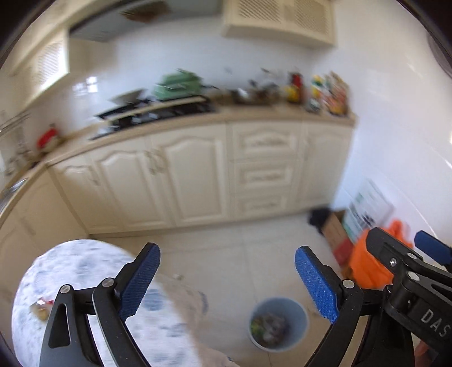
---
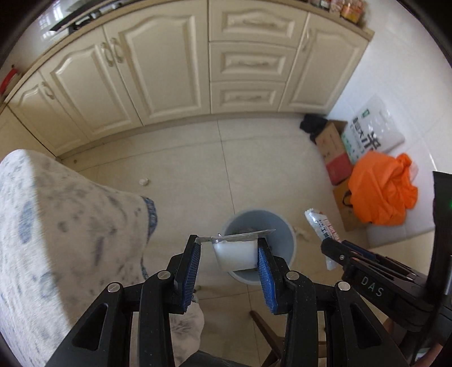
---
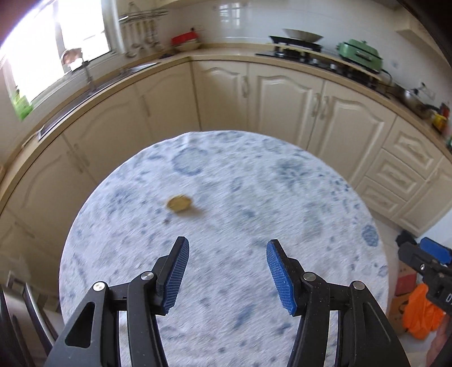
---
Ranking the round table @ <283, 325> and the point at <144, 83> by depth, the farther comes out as the point at <144, 83>.
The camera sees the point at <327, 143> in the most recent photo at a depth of 0.901 m.
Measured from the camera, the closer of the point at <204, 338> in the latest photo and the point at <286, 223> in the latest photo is the point at <204, 338> in the latest photo.
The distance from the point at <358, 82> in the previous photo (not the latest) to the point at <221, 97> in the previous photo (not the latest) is 0.774 m.
